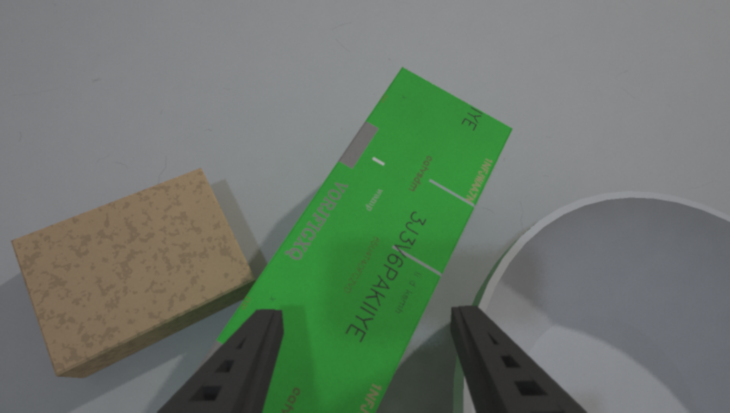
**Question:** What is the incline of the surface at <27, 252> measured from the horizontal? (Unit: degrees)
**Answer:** 0

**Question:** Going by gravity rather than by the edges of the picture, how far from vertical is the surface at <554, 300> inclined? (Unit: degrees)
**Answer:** 62

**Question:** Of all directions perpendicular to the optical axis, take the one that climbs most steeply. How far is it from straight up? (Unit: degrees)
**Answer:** 66

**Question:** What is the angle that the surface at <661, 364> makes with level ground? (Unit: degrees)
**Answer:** 0

